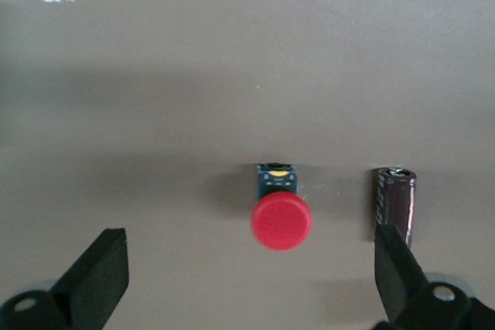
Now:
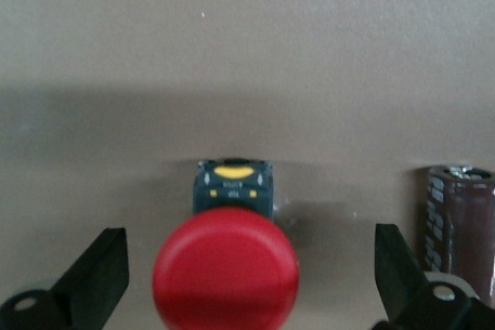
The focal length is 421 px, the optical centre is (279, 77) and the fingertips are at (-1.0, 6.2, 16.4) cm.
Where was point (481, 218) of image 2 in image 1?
[403, 197]
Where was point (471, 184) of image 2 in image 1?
[398, 179]
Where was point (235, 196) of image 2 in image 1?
[279, 185]
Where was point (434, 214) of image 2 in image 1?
[380, 194]
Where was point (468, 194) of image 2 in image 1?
[397, 184]
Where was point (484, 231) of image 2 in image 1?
[404, 203]
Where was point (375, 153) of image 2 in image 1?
[350, 160]
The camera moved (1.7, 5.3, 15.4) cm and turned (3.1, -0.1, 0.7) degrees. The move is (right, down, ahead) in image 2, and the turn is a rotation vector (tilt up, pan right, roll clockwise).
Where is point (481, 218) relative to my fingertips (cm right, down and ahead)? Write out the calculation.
Match in image 1: (403, 197)
Lens distortion: small
Corrected for the turn = (403, 197) rotated by (-3.1, 0.1, -0.7) degrees = (408, 221)
Shift in x = 408 - 481 = -73 px
Pixels from centre = 408 - 279 = 129 px
Depth = (focal length * move right - pixels from centre * move ahead) / shift = (421 * 1.7 - 129 * 15.4) / (-73) = (715.7 - 1986.6) / (-73) = -1270.9 / (-73) = 17.4 cm
Right of the camera = (x - centre x) * depth / focal length = (481 - 279) * 17.4 / 421 = 8.3 cm
Down from the camera = (y - centre y) * depth / focal length = (218 - 77) * 17.4 / 421 = 5.8 cm
Offset = (right, down, depth) - fingertips = (8.3, 5.8, 17.4) - (-1.0, 6.2, 16.4) = (9.3, -0.4, 1.0) cm
Would closing now pinch that exact spot? no
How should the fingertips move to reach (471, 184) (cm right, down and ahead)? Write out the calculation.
Match in image 1: (398, 179)
Lens distortion: small
Corrected for the turn = (398, 179) rotated by (-3.1, 0.1, -0.7) degrees = (402, 202)
Shift in x = 402 - 471 = -69 px
Pixels from centre = 402 - 279 = 123 px
Depth = (focal length * move right - pixels from centre * move ahead) / shift = (421 * 1.7 - 123 * 15.4) / (-69) = (715.7 - 1894.2) / (-69) = -1178.5 / (-69) = 17.1 cm
Right of the camera = (x - centre x) * depth / focal length = (471 - 279) * 17.1 / 421 = 7.8 cm
Down from the camera = (y - centre y) * depth / focal length = (184 - 77) * 17.1 / 421 = 4.3 cm
Offset = (right, down, depth) - fingertips = (7.8, 4.3, 17.1) - (-1.0, 6.2, 16.4) = (8.8, -1.9, 0.7) cm
Would closing now pinch that exact spot? no
